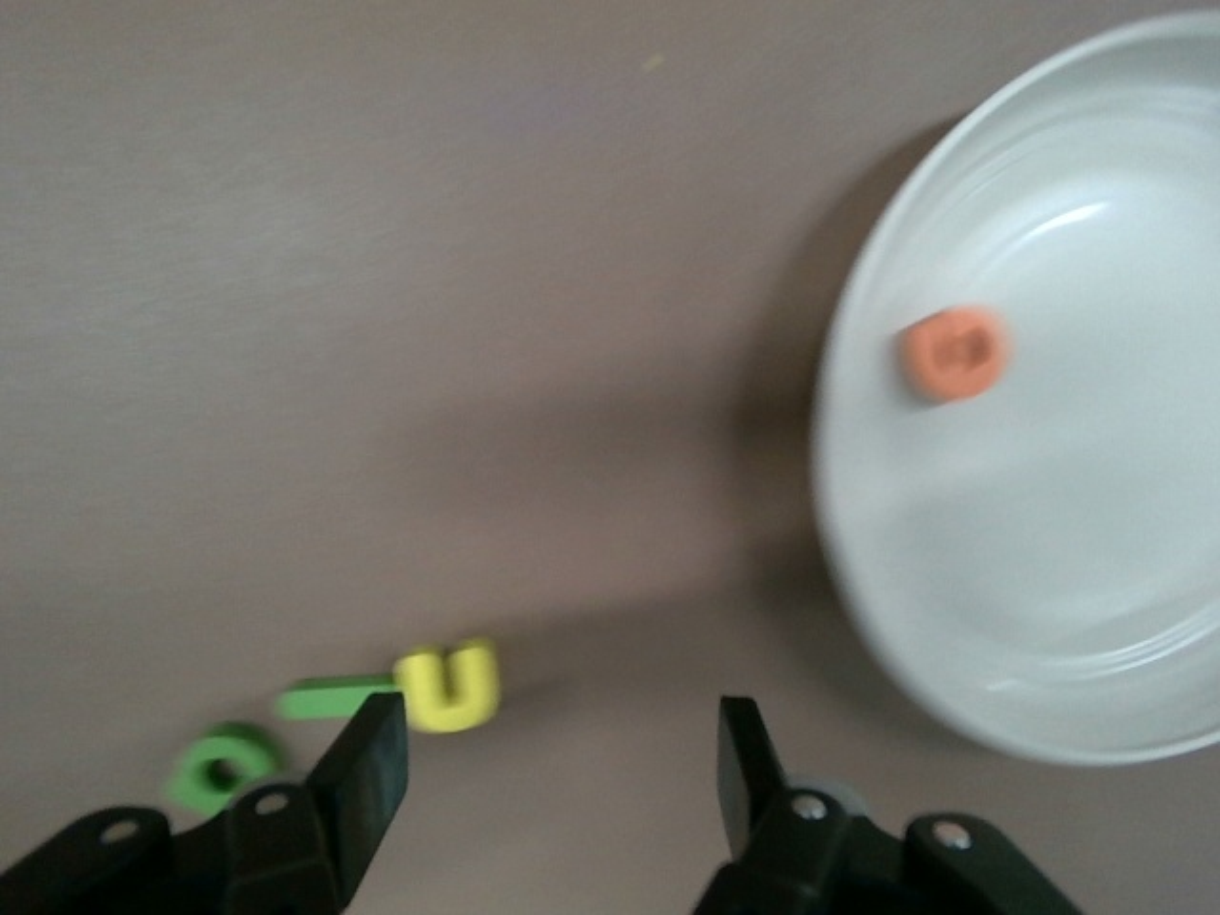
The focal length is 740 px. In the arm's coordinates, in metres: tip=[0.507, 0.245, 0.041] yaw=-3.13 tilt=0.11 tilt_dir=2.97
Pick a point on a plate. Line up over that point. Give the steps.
Plate: at (1022, 532)
Spot straight below the gripper: (557, 643)
Offset right in the picture ≈ 0.141 m
Offset up in the picture ≈ 0.028 m
Picture right, in the arm's axes = (cos(yaw), sin(yaw)) = (cos(-3.13), sin(-3.13)) = (-1.000, -0.012)
Picture up, in the arm's axes = (-sin(yaw), cos(yaw)) = (0.012, -1.000)
Move = offset right · picture right + offset up · picture up = 0.141 · (-1.000, -0.012) + 0.028 · (0.012, -1.000) = (-0.141, -0.030) m
Target = tip + move = (0.507, 0.245) + (-0.141, -0.030) = (0.366, 0.215) m
Distance to move = √((-0.141)² + (-0.030)²) = 0.144 m
Already lined up (within 0.02 m)? 0.144 ≥ 0.02, so no
